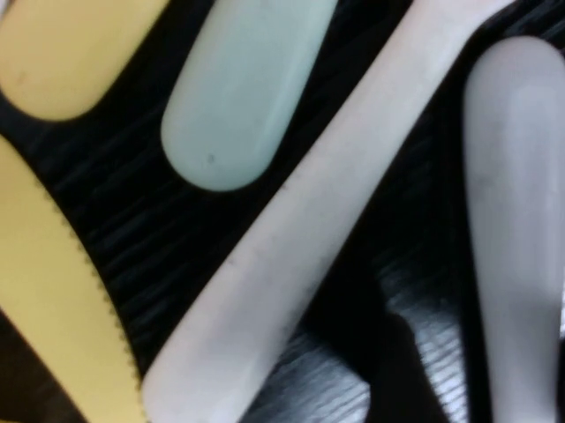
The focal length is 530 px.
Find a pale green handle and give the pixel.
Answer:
[238, 97]

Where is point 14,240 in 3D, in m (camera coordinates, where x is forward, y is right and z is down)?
(0.106, -0.052, 0.004)

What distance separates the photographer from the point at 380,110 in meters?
0.103

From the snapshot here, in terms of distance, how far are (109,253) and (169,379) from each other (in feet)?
0.094

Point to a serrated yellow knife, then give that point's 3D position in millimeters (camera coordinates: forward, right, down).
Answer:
(44,308), at (110, -48, 18)

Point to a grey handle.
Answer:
(520, 219)

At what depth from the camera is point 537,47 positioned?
10.2 centimetres

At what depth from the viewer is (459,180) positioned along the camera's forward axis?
0.111 metres

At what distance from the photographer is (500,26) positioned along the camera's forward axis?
104 millimetres

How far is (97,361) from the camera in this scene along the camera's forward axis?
0.113 m

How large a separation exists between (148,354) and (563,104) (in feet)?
0.318

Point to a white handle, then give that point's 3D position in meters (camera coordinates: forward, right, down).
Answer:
(301,239), at (0.106, 0.004, 0.004)

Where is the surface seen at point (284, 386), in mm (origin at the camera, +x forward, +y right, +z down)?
(120, 1, 38)

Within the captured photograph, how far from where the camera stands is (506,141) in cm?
10.3

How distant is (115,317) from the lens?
4.42 inches

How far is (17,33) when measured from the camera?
9.8 centimetres

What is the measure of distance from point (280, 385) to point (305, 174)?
4.9cm
